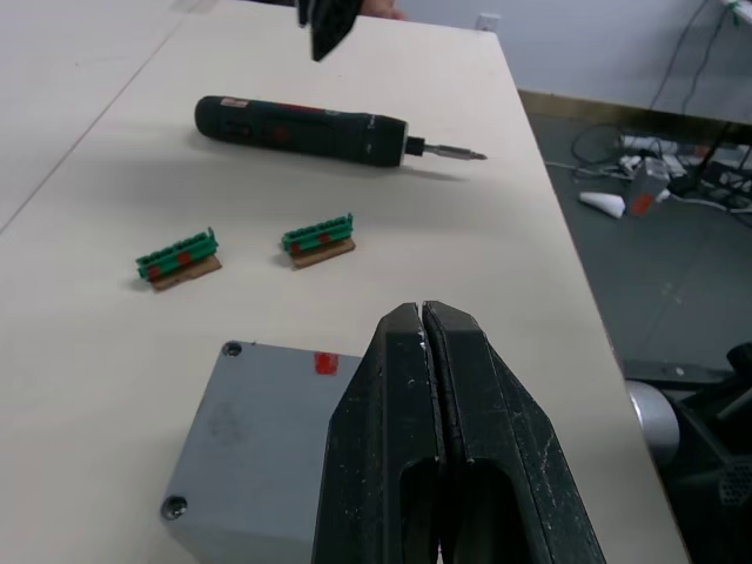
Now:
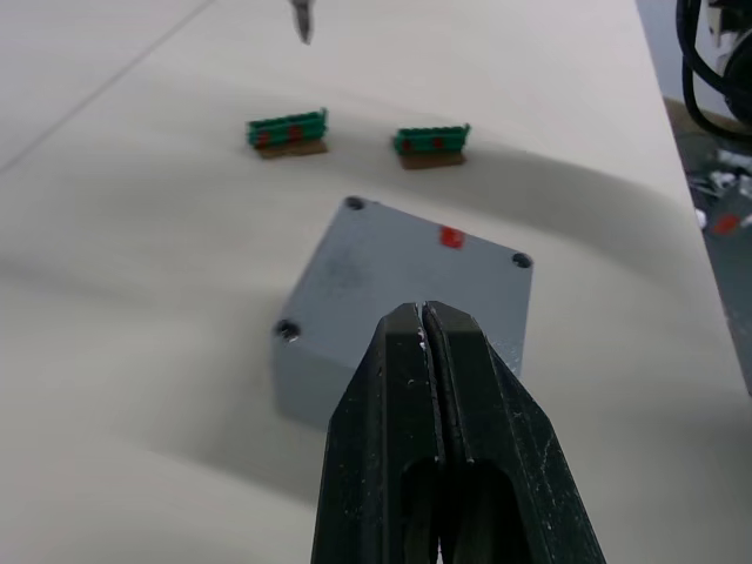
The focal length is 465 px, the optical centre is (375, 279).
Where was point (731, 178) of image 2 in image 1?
[638, 160]
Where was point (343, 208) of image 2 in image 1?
[221, 357]
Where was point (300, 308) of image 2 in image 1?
[184, 480]
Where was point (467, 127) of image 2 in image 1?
[350, 216]
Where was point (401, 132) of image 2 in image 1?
[287, 235]
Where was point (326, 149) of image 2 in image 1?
[219, 265]
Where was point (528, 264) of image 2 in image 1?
hidden
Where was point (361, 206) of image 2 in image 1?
[239, 349]
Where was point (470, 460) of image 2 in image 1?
on the gripper
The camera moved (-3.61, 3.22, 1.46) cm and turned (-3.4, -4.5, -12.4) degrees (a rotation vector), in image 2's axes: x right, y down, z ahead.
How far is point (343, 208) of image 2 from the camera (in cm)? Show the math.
Same point in image 1: (221, 357)
Lens distortion: small
With the camera's turn undone = (221, 357) rotated by (3.4, 4.5, 12.4) degrees = (251, 298)
Shift in x = 251 - 343 = -92 px
Pixels from centre = 251 - 375 = -124 px
Depth = (focal length · move right - pixels from centre · move ahead) / shift = (465 · (-3.61) - (-124) · 1.46) / (-92) = (-1678.65 - (-181.04)) / (-92) = -1497.61 / (-92) = 16.3 cm
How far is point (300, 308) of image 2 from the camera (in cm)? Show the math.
Same point in image 1: (184, 480)
Lens distortion: small
With the camera's turn undone = (184, 480) rotated by (3.4, 4.5, 12.4) degrees = (195, 404)
Shift in x = 195 - 300 = -105 px
Pixels from centre = 195 - 375 = -180 px
Depth = (focal length · move right - pixels from centre · move ahead) / shift = (465 · (-3.61) - (-180) · 1.46) / (-105) = (-1678.65 - (-262.8)) / (-105) = -1415.85 / (-105) = 13.5 cm
